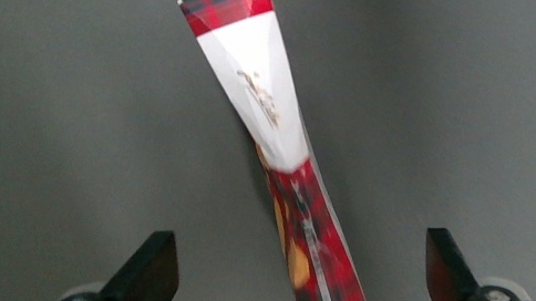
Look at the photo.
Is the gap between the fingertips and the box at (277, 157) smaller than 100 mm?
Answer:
Yep
